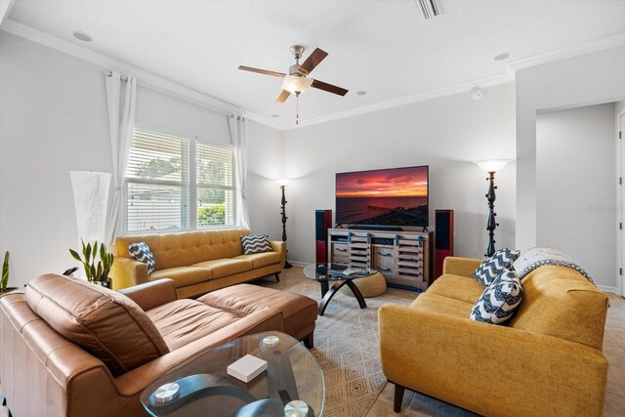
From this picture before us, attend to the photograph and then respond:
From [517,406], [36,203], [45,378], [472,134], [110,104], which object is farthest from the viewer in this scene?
[472,134]

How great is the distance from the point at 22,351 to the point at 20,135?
259 centimetres

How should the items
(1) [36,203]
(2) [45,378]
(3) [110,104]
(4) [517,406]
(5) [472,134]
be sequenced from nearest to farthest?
1. (2) [45,378]
2. (4) [517,406]
3. (1) [36,203]
4. (3) [110,104]
5. (5) [472,134]

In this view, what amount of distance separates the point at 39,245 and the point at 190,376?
2838 millimetres

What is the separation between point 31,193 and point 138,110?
1513 millimetres

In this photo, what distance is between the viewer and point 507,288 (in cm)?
143

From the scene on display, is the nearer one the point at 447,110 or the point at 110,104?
the point at 110,104

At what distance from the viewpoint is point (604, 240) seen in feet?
11.9

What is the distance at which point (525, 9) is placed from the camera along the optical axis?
239cm

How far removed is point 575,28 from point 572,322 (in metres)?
3.02

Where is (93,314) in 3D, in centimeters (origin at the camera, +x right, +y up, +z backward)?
(-81, -39, -102)

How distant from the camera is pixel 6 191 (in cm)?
262

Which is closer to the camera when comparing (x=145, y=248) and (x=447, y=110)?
(x=145, y=248)

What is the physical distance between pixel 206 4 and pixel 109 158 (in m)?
2.18

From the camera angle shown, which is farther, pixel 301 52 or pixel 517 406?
pixel 301 52

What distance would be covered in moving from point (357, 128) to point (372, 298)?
2940 millimetres

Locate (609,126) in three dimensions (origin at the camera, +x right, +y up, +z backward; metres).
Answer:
(3.85, 1.06, -3.59)

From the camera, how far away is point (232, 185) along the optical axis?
16.2 feet

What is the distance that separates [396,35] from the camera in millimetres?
2766

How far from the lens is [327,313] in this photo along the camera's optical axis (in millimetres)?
2996

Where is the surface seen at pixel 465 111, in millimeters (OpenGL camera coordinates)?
(2215, 1401, -4020)

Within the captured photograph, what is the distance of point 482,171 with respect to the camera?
12.7ft

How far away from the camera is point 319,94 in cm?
422
